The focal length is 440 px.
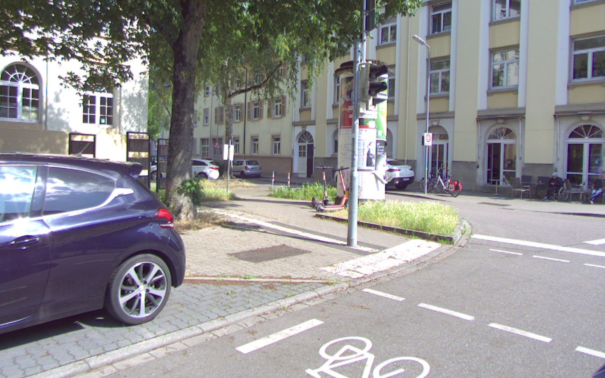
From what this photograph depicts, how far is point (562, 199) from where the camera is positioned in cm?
2106

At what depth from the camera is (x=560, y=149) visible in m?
22.3

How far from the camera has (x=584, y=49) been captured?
2177cm

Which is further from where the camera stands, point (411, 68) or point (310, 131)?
point (310, 131)

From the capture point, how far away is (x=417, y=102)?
27.2 meters

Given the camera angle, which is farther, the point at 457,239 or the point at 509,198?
the point at 509,198

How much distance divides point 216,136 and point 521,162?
3039cm

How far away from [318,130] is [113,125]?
16701mm

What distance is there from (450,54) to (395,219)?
62.7 feet

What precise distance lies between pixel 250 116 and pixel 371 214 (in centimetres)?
3128

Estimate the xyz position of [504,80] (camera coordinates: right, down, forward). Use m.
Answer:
(11.18, -5.88, 25.95)

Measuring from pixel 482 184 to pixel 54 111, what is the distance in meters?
21.4

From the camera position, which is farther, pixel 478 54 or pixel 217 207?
pixel 478 54

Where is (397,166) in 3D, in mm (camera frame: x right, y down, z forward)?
(4896, -1189, 23876)

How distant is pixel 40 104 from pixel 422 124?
20.6m

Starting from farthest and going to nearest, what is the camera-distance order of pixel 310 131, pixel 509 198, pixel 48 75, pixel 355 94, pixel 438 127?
pixel 310 131, pixel 438 127, pixel 509 198, pixel 48 75, pixel 355 94

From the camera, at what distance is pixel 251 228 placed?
8.71m

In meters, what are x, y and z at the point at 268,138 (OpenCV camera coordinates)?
(-3.00, -4.26, 38.25)

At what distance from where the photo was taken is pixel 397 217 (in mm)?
10250

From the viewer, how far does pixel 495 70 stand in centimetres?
2455

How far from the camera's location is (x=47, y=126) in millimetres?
17094

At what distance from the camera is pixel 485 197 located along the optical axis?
21407 millimetres

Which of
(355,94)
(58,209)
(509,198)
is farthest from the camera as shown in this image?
(509,198)
